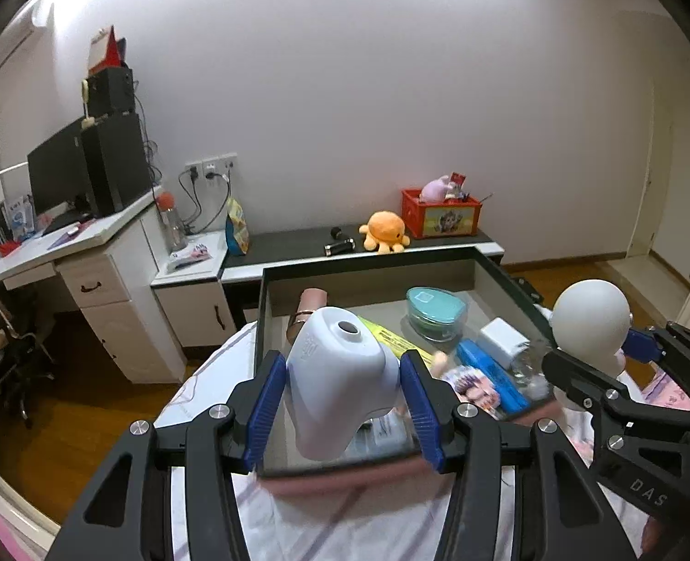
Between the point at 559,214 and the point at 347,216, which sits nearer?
the point at 347,216

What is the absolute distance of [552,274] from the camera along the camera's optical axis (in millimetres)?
1642

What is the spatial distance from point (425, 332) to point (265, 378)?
0.226 metres

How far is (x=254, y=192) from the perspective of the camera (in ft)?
3.840

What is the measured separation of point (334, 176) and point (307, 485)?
120.5 centimetres

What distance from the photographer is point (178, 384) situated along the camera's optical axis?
1030mm

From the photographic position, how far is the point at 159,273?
3.132 ft

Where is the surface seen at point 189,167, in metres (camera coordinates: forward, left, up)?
(1.031, 0.676, 0.497)

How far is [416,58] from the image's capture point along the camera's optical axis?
933 mm

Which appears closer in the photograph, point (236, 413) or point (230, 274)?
point (236, 413)

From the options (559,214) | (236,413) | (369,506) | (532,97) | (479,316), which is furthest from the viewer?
(559,214)

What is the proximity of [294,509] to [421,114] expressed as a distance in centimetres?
136.3

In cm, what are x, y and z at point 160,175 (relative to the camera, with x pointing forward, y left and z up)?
(102.9, 83.9, 48.3)

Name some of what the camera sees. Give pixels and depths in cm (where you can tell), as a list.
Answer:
- white adapter (503, 337): 25.7 cm
- blue tube (489, 372): 23.1 cm
- dark-rimmed box (504, 278): 29.6 cm
- copper-coloured cylinder (308, 303): 28.2 cm
- teal oval case (434, 307): 28.7 cm
- striped tablecloth (347, 532)

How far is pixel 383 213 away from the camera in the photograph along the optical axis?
3.518 ft

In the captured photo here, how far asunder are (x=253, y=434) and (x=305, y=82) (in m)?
1.230

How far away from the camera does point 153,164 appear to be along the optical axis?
0.987m

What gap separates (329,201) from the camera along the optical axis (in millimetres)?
1255
